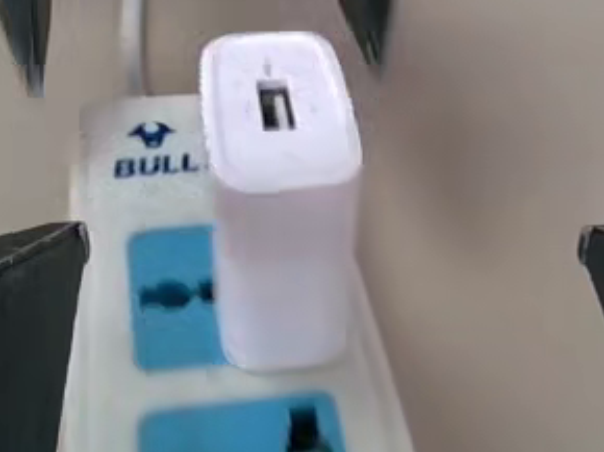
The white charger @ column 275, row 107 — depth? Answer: It's about 15 centimeters away.
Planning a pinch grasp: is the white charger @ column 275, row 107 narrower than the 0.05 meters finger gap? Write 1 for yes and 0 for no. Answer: 1
